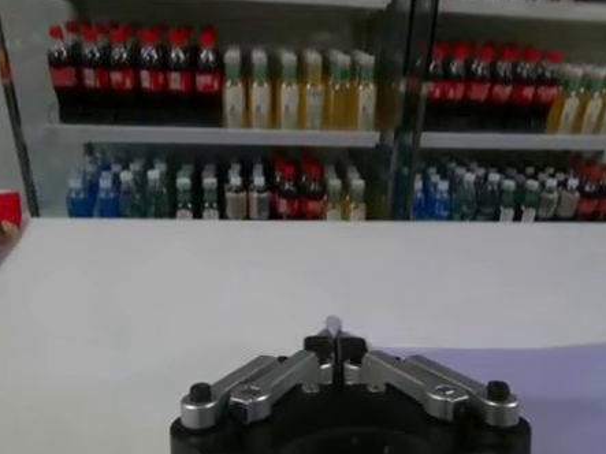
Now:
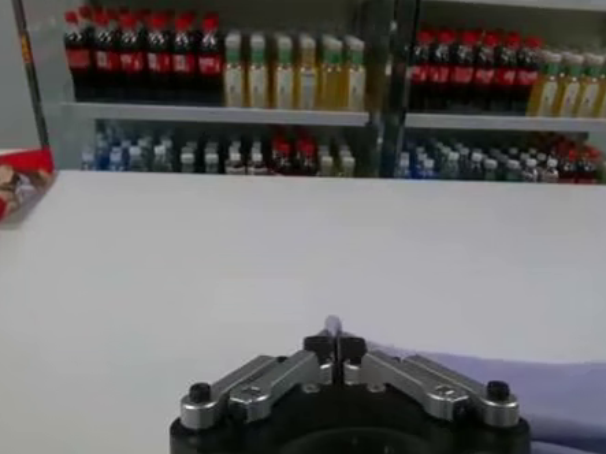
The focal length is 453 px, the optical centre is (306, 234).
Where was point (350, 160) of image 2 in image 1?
[360, 183]
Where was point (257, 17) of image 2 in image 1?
[259, 31]
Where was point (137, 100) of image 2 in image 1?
[128, 121]
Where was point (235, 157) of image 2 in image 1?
[236, 182]
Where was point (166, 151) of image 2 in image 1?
[160, 175]
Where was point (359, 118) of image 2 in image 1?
[369, 138]
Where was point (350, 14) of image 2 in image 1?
[358, 27]
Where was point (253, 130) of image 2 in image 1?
[255, 152]
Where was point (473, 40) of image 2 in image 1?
[490, 54]
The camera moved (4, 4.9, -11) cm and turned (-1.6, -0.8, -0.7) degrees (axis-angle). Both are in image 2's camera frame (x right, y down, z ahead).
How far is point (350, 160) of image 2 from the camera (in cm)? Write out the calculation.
Match in image 1: (360, 183)
Lens distortion: small
Corrected for the turn = (360, 183) rotated by (1.6, 0.8, 0.7) degrees = (367, 171)
Shift in x = 367 - 350 = 17 px
Pixels from centre = 367 - 306 = 61 px
Depth = (focal length * move right - pixels from centre * move ahead) / shift = (453 * 4 - 61 * (-11)) / 17 = (1812 - (-671)) / 17 = 2483 / 17 = 146.1 cm
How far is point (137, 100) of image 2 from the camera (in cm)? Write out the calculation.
Match in image 1: (128, 121)
Lens distortion: small
Corrected for the turn = (128, 121) rotated by (1.6, 0.8, 0.7) degrees = (135, 106)
Shift in y = 106 - 100 = 6 px, too small to triangulate
Estimated depth ~ 130.4 cm
